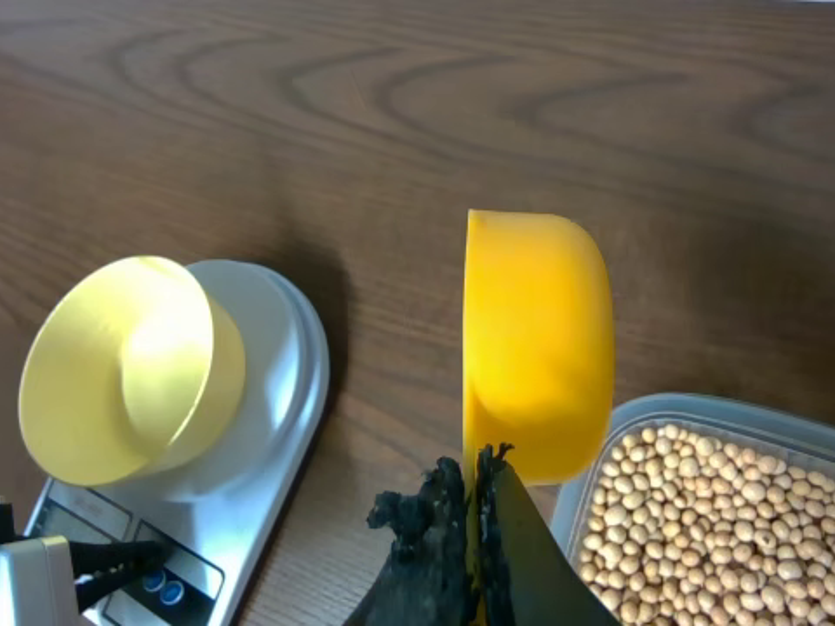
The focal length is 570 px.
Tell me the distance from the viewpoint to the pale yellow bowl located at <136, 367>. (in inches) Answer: Approximately 13.1 inches.
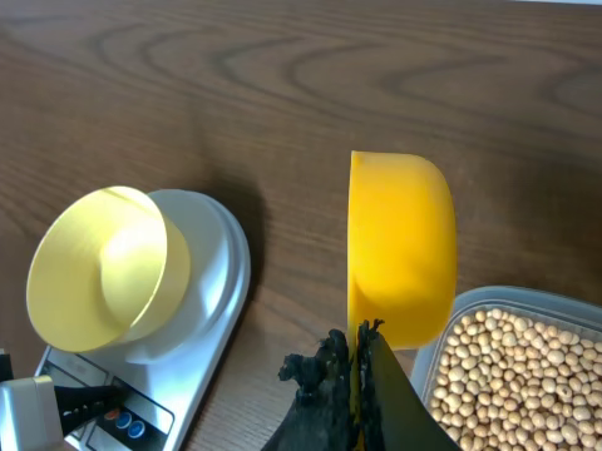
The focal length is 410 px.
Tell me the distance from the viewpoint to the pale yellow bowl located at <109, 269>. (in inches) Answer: Approximately 13.0 inches.
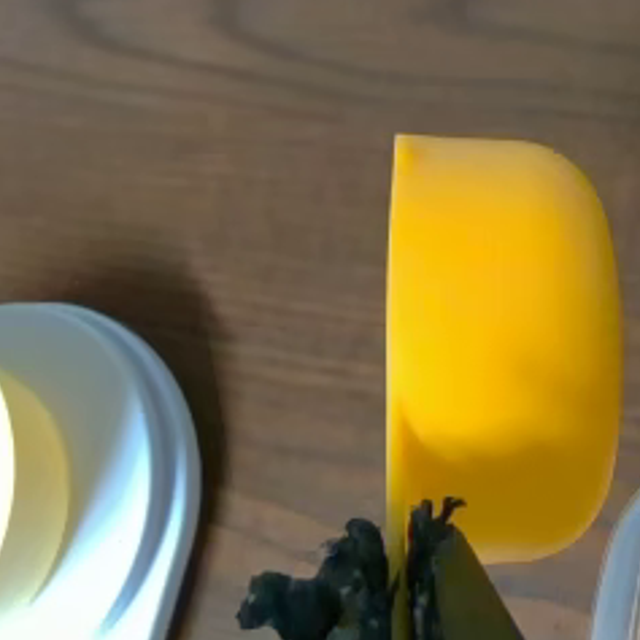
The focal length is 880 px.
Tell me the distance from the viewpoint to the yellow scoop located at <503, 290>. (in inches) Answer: Approximately 4.4 inches.
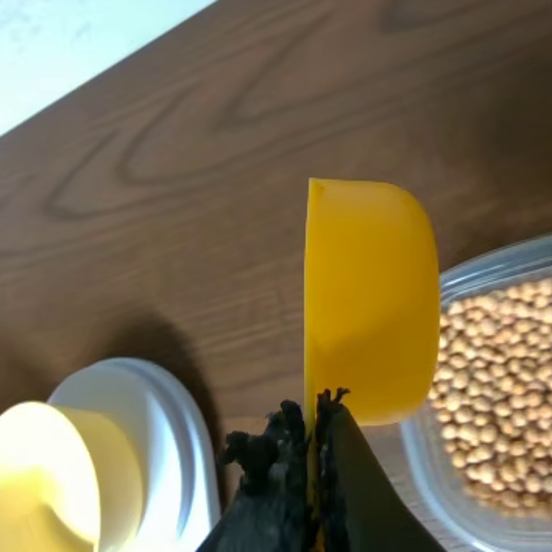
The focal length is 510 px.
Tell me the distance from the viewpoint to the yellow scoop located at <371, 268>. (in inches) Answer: Approximately 4.4 inches.
